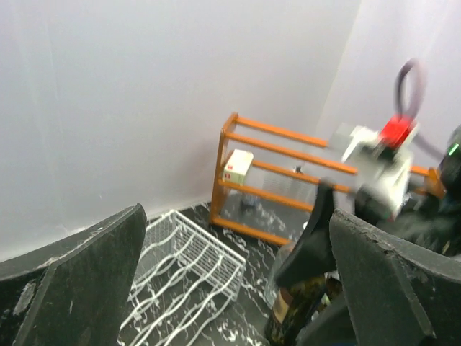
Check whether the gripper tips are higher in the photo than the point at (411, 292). yes
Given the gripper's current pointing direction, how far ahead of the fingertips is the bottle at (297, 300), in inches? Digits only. 3.8
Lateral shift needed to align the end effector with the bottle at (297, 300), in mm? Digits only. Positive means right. 103
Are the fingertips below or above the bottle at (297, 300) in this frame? above
